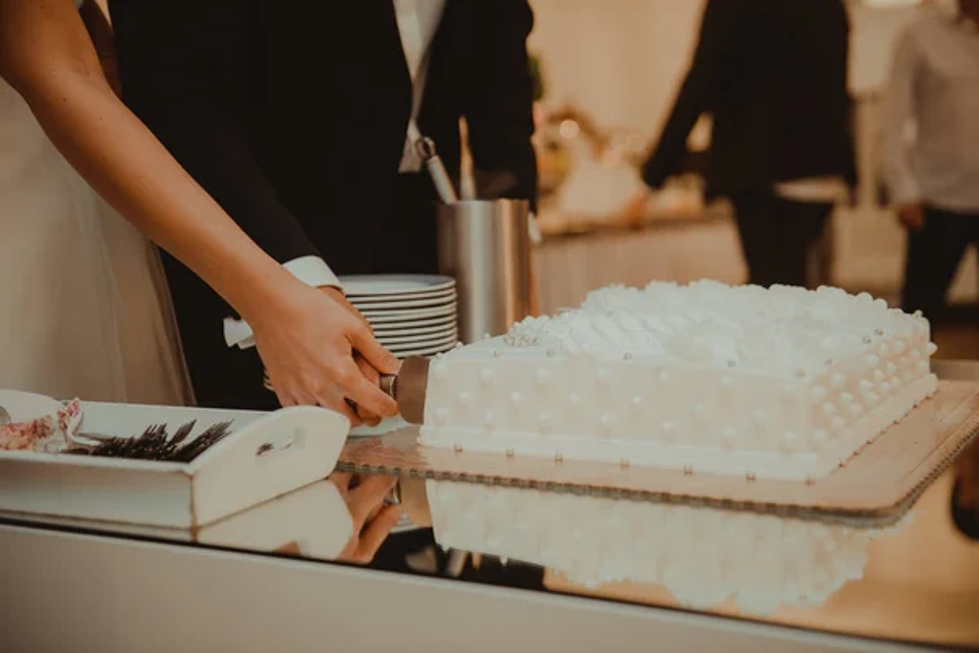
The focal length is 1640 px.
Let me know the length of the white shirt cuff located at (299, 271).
approximately 11cm
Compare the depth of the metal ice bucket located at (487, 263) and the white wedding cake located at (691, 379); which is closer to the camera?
the white wedding cake
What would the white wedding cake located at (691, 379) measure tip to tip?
approximately 41cm
